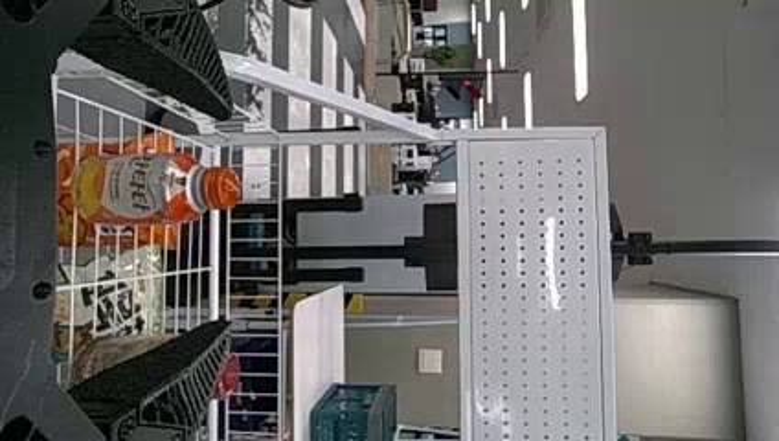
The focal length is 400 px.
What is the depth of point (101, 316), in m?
0.508
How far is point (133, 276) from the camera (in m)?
0.541
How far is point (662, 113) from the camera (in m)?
2.554
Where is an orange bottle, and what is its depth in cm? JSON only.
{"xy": [133, 188], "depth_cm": 32.6}
